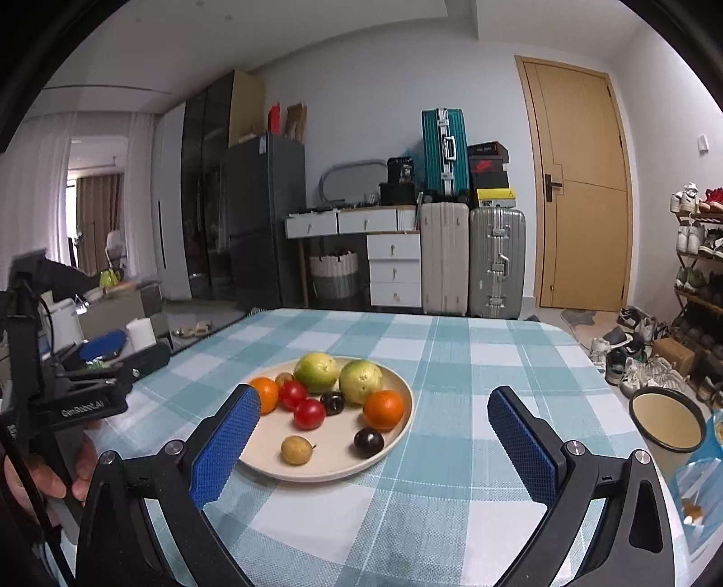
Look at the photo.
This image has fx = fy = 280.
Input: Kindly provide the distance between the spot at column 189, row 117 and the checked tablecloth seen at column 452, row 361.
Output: Around 3.35 meters
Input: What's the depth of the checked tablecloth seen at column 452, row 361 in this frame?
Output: Around 0.38 meters
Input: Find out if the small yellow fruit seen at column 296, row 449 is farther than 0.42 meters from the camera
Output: No
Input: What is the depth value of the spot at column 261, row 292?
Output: Around 2.08 meters
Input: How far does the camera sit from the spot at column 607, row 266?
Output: Around 1.63 meters
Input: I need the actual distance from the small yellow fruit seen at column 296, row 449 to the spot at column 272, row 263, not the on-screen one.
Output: Around 1.95 meters
